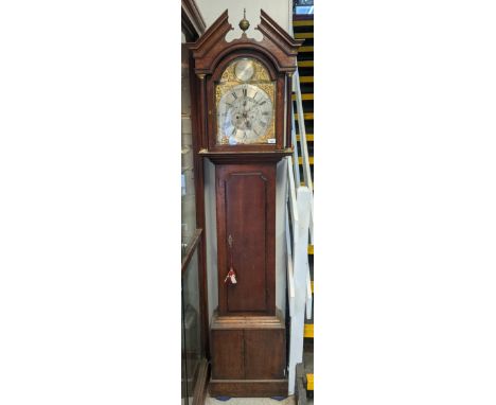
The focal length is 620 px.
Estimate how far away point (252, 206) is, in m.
3.477
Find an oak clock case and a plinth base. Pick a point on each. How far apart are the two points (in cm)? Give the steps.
Oak clock case: at (247, 198), depth ≈ 347.6 cm
Plinth base: at (248, 356), depth ≈ 358.5 cm
Difference across the image ≈ 90.6 cm
Depth difference = 358.5 - 347.6 = 10.9 cm
Straight-line distance = sqrt(difference across the image^2 + depth difference^2) = sqrt(90.6^2 + 10.9^2) = 91.3 cm
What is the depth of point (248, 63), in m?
3.282
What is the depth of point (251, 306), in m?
3.587
